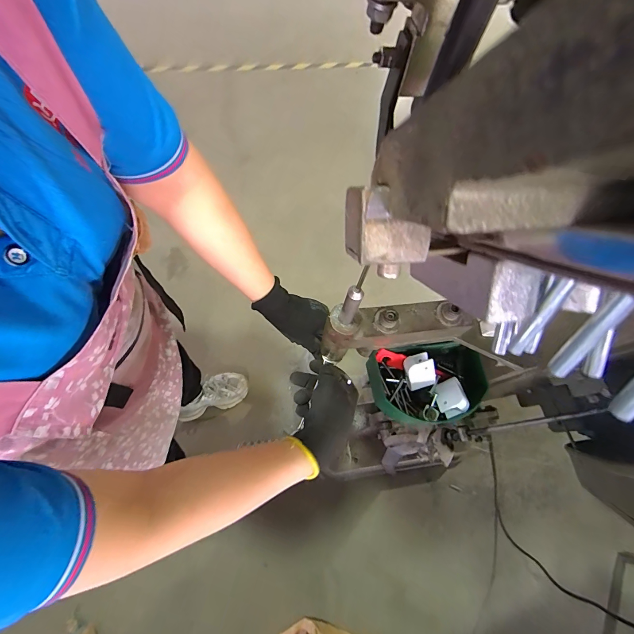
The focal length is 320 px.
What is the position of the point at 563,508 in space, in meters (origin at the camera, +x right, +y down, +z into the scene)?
(0.890, 0.690, 1.168)

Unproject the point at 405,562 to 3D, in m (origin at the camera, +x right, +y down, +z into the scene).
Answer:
(0.297, 0.823, 1.082)

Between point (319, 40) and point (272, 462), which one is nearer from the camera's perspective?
point (272, 462)

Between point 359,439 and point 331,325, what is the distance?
0.834 metres

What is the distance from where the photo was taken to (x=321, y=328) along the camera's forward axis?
0.465 metres

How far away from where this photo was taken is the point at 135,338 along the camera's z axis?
1.499 ft

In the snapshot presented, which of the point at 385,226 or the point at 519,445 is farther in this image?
the point at 519,445

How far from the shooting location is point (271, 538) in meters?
1.151

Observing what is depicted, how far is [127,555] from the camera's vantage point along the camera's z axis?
0.243m

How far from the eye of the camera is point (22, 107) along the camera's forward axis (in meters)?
0.172

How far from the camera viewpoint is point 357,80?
6.776ft

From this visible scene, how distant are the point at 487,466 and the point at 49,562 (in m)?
1.351

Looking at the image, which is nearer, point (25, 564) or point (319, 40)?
point (25, 564)

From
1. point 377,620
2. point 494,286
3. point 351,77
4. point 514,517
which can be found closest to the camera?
point 494,286

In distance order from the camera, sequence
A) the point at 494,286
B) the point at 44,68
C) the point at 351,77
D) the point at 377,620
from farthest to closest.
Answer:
the point at 351,77
the point at 377,620
the point at 44,68
the point at 494,286

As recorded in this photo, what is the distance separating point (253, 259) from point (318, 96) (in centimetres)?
208.1

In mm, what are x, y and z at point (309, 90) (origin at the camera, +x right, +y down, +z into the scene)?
(-48, -1416, 2019)

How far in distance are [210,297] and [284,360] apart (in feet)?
1.476

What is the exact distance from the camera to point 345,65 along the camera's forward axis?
207.7 cm

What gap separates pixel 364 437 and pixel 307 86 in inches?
81.93

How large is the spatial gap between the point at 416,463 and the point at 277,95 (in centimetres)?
212.6

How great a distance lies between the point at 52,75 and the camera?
0.187 meters

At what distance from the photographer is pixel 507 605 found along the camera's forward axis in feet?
3.504
